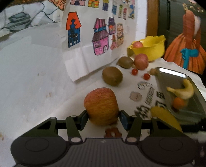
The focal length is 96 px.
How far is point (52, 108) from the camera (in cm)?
18.8
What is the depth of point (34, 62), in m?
0.128
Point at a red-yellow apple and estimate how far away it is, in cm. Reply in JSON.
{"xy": [101, 106], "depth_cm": 13.2}
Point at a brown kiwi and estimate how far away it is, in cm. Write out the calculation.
Location: (112, 75)
Edge pixels: (102, 71), (121, 80)
Apparent span = √((121 − 102)² + (80 − 71)²) = 21 px
True span ≈ 6.0 cm
Distance = focal length × true span ÷ apparent span = 96 × 6.0 ÷ 21 = 27.4 cm
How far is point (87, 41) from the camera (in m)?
0.217
